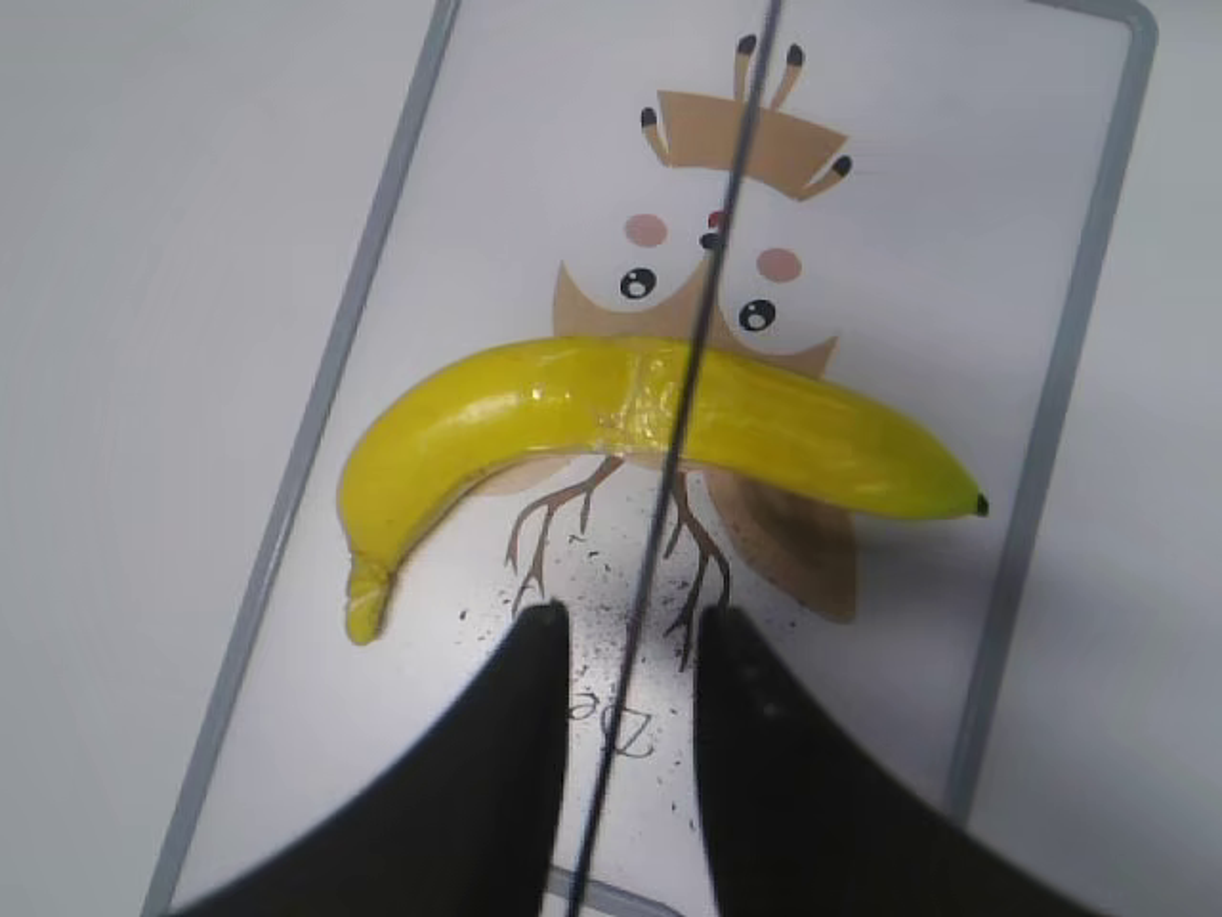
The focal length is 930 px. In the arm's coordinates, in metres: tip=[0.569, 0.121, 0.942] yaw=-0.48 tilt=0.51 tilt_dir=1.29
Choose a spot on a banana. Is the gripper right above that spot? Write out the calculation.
Banana: pixel (554, 396)
Going straight down, the gripper lands at: (685, 615)
Gap right in the image ≈ -0.035 m
Gap up in the image ≈ 0.061 m
Image right, in the arm's axes = (cos(yaw), sin(yaw)) = (cos(-0.48), sin(-0.48)) = (0.887, -0.462)
Image up, in the arm's axes = (-sin(yaw), cos(yaw)) = (0.462, 0.887)
Move = gap right × image right + gap up × image up = -0.035 × (0.887, -0.462) + 0.061 × (0.462, 0.887) = (-0.003, 0.070) m
Target = tip + move = (0.569, 0.121) + (-0.003, 0.070) = (0.566, 0.191) m
Length of the move = √((-0.003)² + 0.070²) = 0.070 m
Lined up (within 0.02 m)? 0.070 ≥ 0.02, so no
